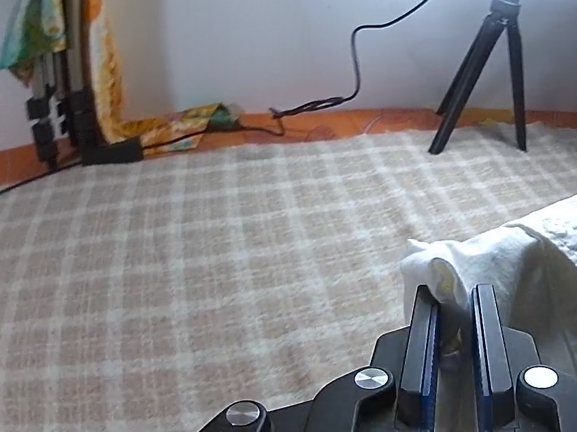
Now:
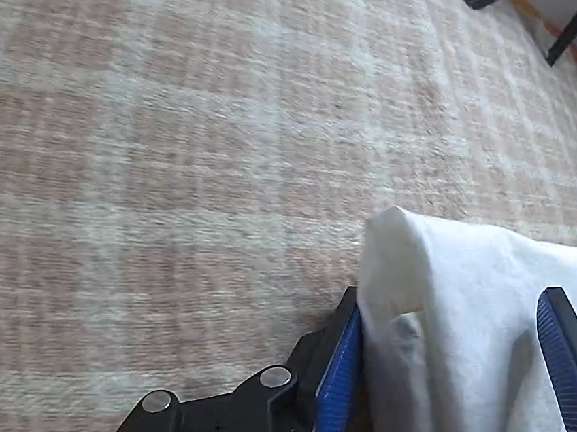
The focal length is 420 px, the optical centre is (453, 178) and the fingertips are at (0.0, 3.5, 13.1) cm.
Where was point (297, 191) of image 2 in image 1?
[343, 309]
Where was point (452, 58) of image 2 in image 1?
[424, 200]
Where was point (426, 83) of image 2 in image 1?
[405, 226]
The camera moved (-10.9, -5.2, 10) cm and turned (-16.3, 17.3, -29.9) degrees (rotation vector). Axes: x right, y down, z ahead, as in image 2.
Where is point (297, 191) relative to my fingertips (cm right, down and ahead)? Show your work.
In image 1: (343, 309)
Lens distortion: too large to triangulate
Estimated depth ≈ 12.7 cm
Right of the camera ≈ -5.0 cm
Down from the camera ≈ 0.4 cm
From the fingertips = (right, down, depth) - fingertips = (-5.0, 0.4, 12.7) - (0.0, 3.5, 13.1) = (-5.0, -3.1, -0.4) cm
Is that point where the fingertips would close? no
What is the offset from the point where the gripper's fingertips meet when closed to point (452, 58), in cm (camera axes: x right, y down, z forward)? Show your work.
In image 1: (424, 200)
Lens distortion: small
With the camera's turn undone = (424, 200) rotated by (16.3, -17.3, 29.9) degrees = (317, 26)
Parallax in x = 317 - 452 = -135 px
Pixels from centre = 317 - 453 = -136 px
Depth = (focal length · move right - pixels from centre · move ahead) / parallax = (420 · (-10.9) - (-136) · 10) / (-135) = (-4578 - (-1360)) / (-135) = -3218 / (-135) = 23.8 cm
Right of the camera ≈ -0.1 cm
Down from the camera ≈ -7.0 cm
From the fingertips = (right, down, depth) - fingertips = (-0.1, -7.0, 23.8) - (0.0, 3.5, 13.1) = (-0.1, -10.5, 10.7) cm
Is that point where the fingertips would close? no
